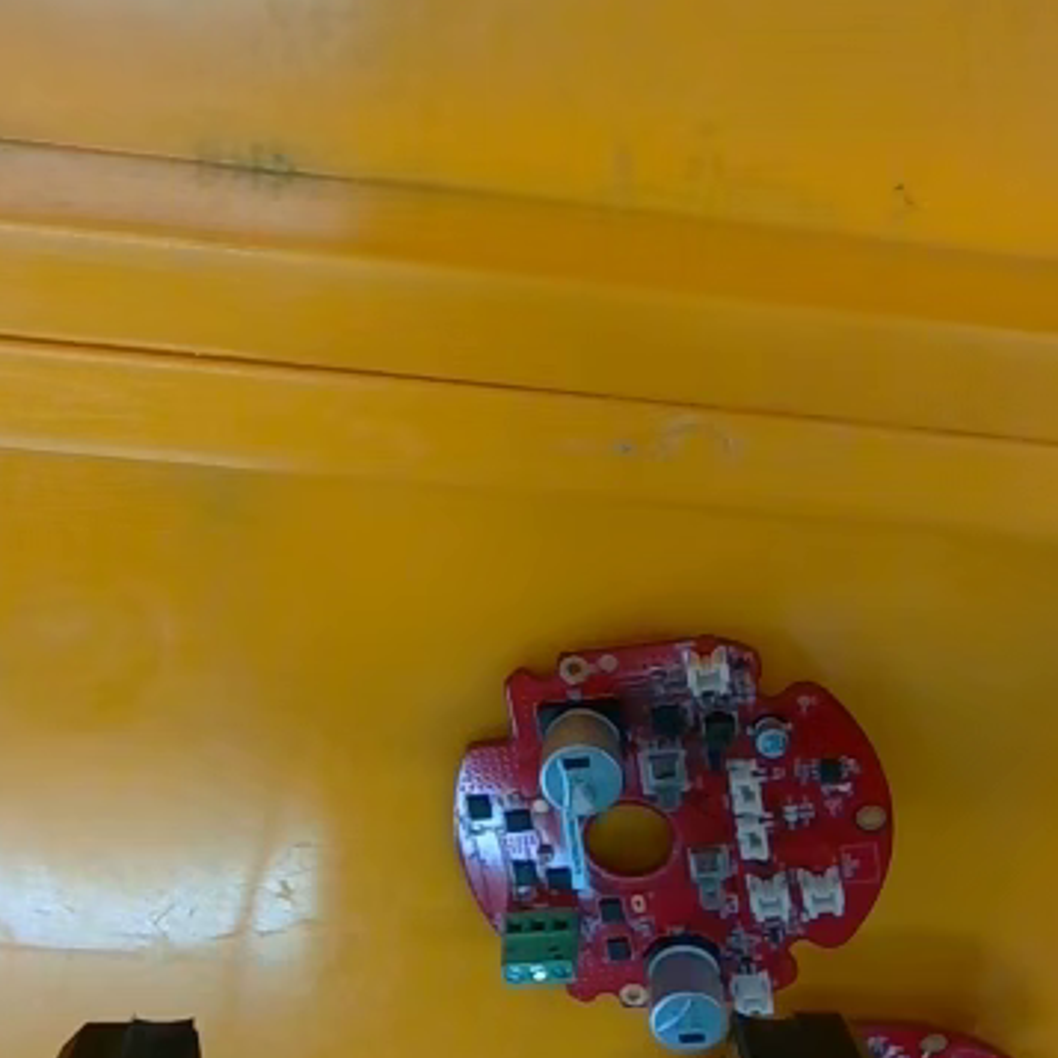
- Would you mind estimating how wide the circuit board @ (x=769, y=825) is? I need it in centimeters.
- Approx. 9.0 cm.
